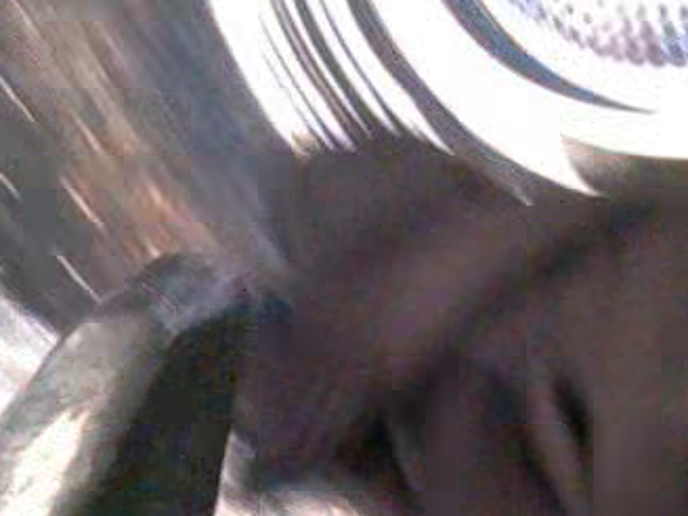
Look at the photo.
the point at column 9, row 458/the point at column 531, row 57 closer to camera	The point at column 9, row 458
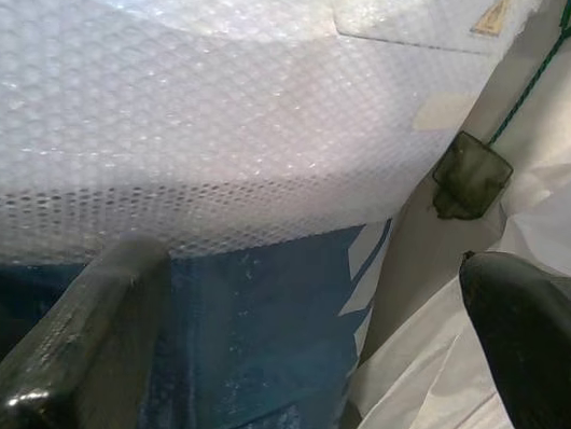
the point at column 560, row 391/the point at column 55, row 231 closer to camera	The point at column 560, row 391
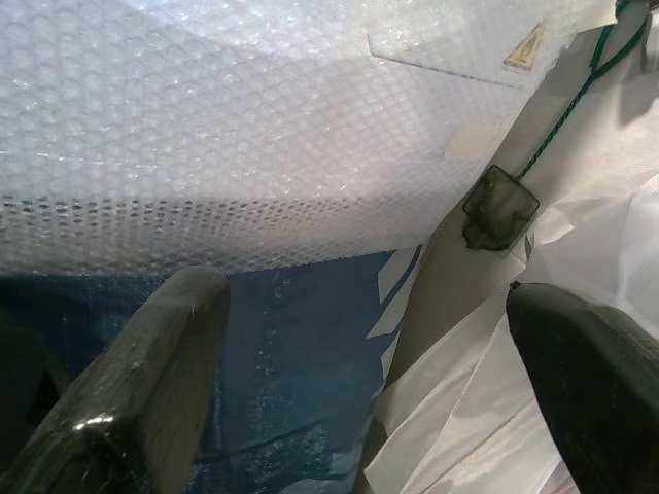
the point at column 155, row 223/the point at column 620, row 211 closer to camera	The point at column 155, row 223
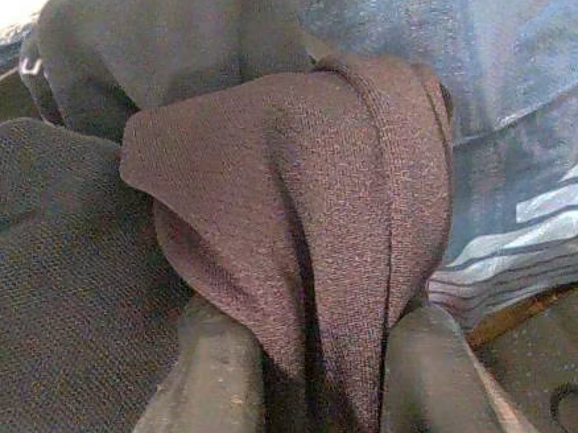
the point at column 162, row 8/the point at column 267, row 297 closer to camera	The point at column 267, row 297
